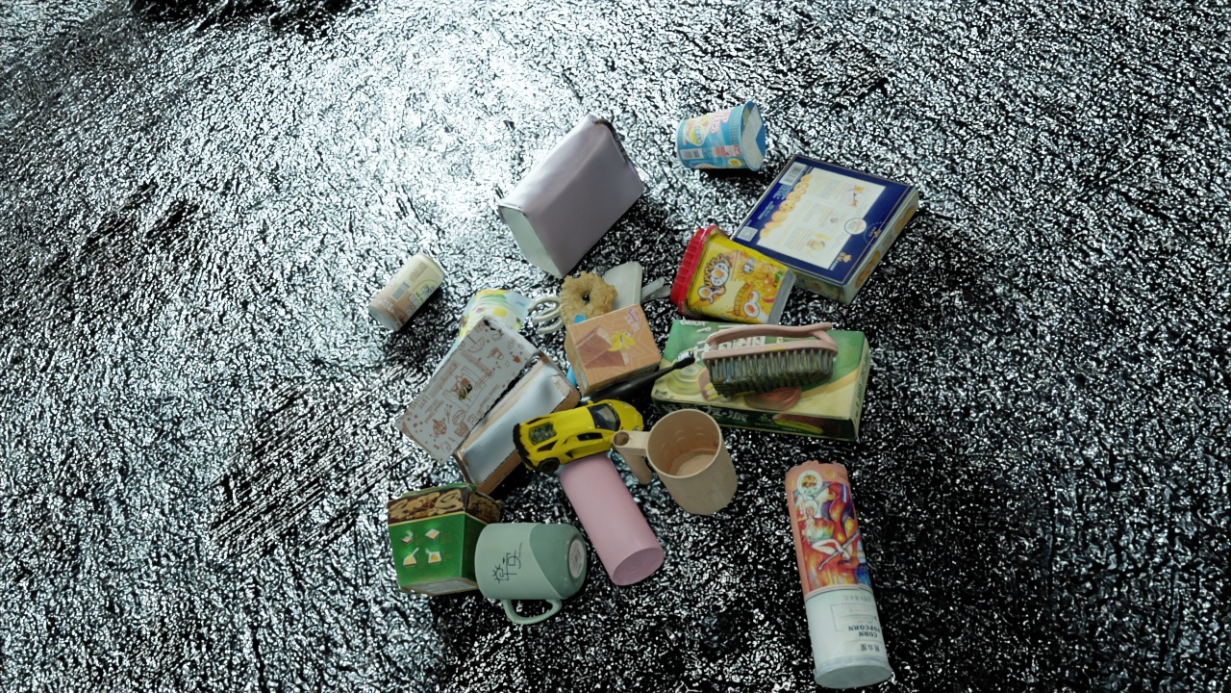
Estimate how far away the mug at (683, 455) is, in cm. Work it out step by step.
Edge pixels: (671, 412), (708, 515)
Actual size across the line of sight ≈ 12.3 cm
Apparent size = √((708 - 671)² + (515 - 412)²) = 109 px
Focal length ≈ 880 px
Depth = focal length · actual size / apparent size = 880 · 12.3 / 109 = 99.3 cm
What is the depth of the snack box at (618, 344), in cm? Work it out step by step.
Edge pixels: (569, 363), (652, 332)
Actual size across the line of sight ≈ 10.8 cm
Apparent size = √((652 - 569)² + (363 - 332)²) = 89 px
Depth = focal length · actual size / apparent size = 880 · 10.8 / 89 = 106.8 cm
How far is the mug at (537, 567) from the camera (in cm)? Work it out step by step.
Edge pixels: (474, 570), (587, 570)
Actual size across the line of sight ≈ 12.6 cm
Apparent size = 587 - 474 = 113 px
Depth = focal length · actual size / apparent size = 880 · 12.6 / 113 = 98.1 cm
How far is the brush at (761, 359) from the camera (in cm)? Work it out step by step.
Edge pixels: (702, 361), (837, 344)
Actual size across the line of sight ≈ 15.1 cm
Apparent size = √((837 - 702)² + (361 - 344)²) = 136 px
Depth = focal length · actual size / apparent size = 880 · 15.1 / 136 = 97.7 cm
